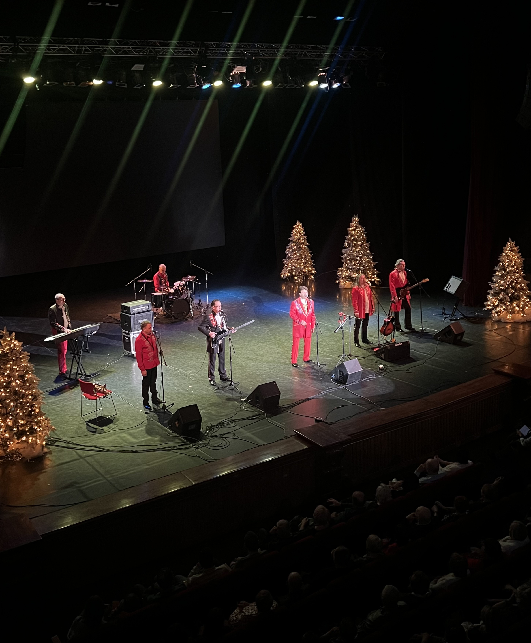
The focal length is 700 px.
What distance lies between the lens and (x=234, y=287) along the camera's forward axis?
56.8ft

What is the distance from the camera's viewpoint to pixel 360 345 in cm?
1215

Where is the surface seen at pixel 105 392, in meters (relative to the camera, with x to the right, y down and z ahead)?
(-2.09, 0.93, 9.16)

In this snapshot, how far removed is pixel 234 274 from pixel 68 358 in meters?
7.64

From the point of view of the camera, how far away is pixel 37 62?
1218 cm

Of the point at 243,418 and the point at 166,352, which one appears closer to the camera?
the point at 243,418

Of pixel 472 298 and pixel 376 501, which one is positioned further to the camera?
pixel 472 298

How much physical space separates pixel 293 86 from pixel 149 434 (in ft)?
30.1

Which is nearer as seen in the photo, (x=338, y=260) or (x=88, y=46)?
(x=88, y=46)

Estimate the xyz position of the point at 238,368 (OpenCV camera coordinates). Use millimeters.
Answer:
(-425, 756, 11195)

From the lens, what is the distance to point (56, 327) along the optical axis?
36.6 feet

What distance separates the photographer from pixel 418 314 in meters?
14.2

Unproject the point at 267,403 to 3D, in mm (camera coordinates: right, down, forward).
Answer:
(22, 1095, 9336)

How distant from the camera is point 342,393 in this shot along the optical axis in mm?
10031

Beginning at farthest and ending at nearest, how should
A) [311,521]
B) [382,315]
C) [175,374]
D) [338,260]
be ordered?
1. [338,260]
2. [382,315]
3. [175,374]
4. [311,521]

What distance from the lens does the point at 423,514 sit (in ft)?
19.9

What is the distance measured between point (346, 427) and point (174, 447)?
211 cm

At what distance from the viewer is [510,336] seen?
12.4 metres

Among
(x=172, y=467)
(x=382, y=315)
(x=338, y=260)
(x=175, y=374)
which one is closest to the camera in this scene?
(x=172, y=467)

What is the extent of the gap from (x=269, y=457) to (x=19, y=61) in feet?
27.7

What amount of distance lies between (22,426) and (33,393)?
408mm

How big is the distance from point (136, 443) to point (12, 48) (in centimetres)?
728

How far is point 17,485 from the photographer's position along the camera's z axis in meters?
7.75
